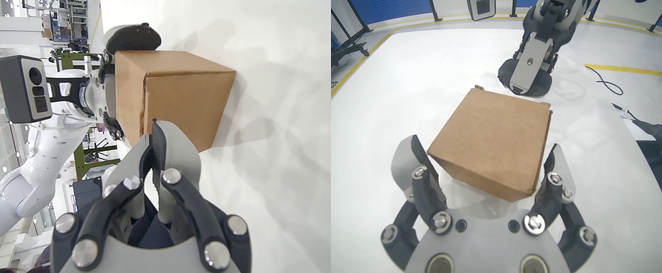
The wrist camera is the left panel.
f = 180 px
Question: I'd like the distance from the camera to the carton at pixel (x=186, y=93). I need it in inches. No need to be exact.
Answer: 5 inches

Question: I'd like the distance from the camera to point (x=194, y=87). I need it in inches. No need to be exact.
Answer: 5 inches

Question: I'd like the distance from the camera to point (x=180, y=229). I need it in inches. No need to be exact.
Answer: 3 inches

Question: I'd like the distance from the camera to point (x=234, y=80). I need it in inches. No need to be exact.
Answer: 6 inches

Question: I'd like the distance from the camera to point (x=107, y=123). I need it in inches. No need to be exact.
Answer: 8 inches

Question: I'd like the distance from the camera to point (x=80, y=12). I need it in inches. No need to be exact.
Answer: 162 inches

